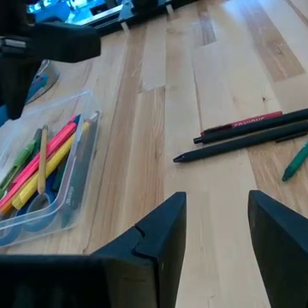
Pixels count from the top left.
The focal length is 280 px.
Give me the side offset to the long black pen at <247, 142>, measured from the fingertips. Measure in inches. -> 1.6 inches right.
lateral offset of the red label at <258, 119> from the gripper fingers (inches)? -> 2.2 inches right.
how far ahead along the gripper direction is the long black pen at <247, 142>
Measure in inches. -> 6.4 inches.
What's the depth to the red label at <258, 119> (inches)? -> 11.3 inches.
